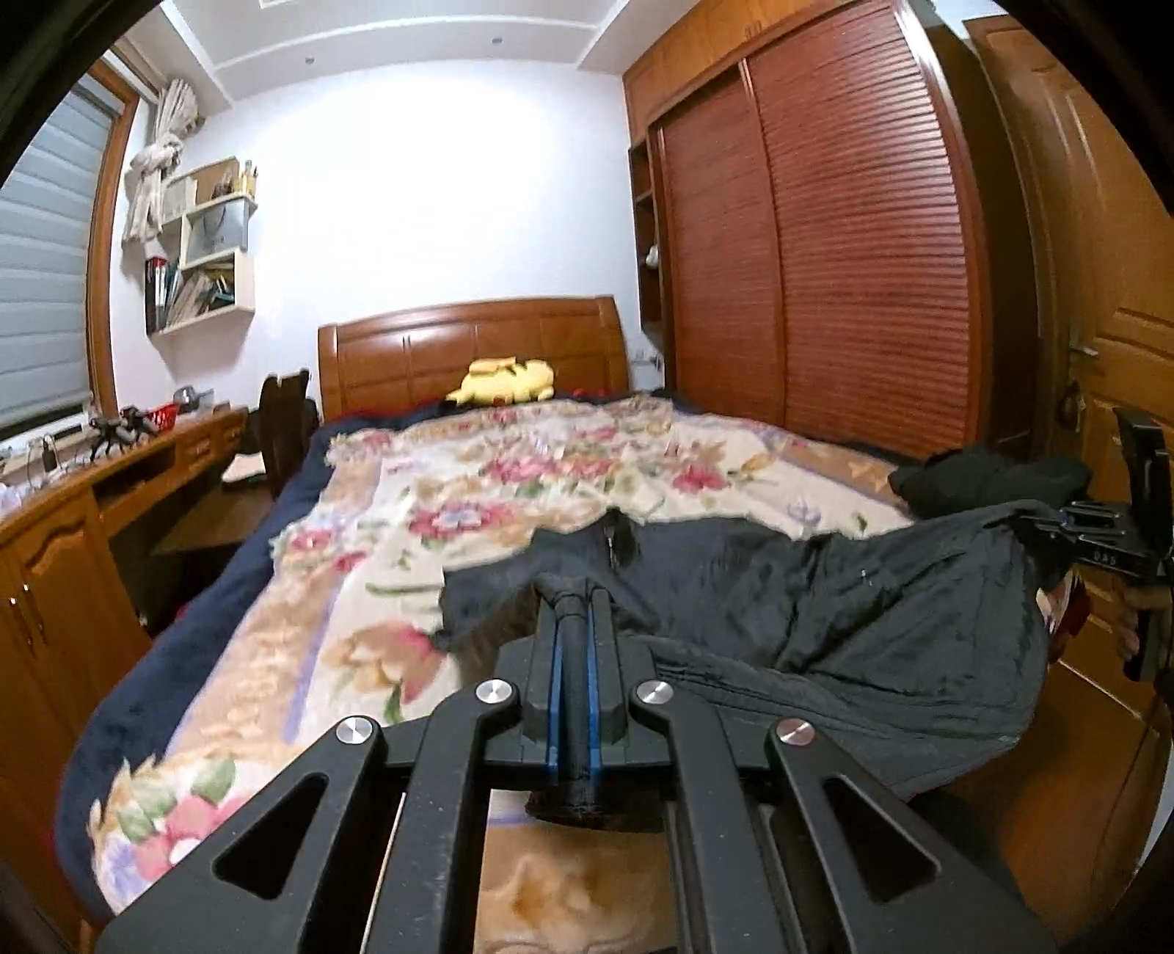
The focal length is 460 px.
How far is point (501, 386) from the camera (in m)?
1.719
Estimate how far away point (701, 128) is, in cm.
124.8
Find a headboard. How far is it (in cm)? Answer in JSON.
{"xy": [401, 359], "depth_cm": 174.6}
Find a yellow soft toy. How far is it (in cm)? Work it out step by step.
Pixel: (495, 379)
Edge pixels: (462, 383), (553, 378)
Span in pixels = √((553 - 462)² + (383 - 378)²) = 91 px
Actual span ≈ 36.3 cm
Distance from the camera = focal length × actual span / span in pixels = 460 × 36.3 / 91 = 183.5 cm
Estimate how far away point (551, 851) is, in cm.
22.9
